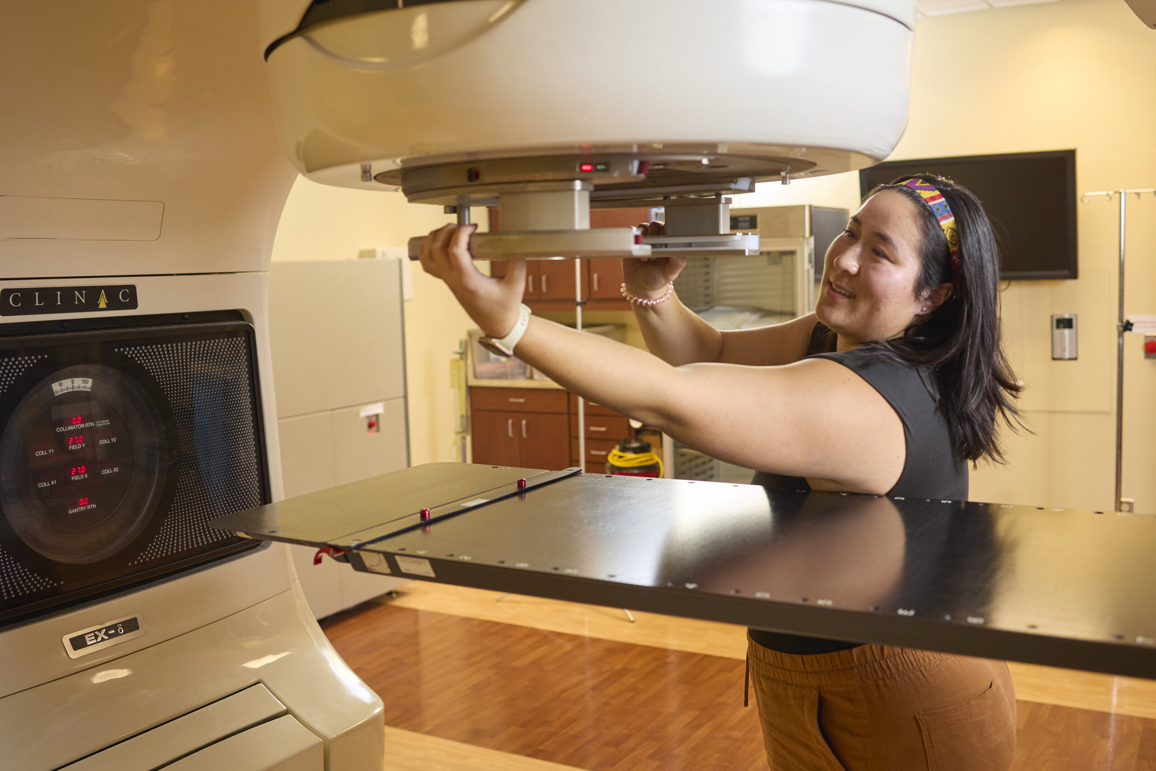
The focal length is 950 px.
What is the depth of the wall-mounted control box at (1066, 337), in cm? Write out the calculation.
Edge pixels: (1064, 314), (1064, 360)
True span ~ 23.8 cm
Span in pixels = 360 - 314 = 46 px
Depth = focal length * true span / span in pixels = 950 * 23.8 / 46 = 491.5 cm
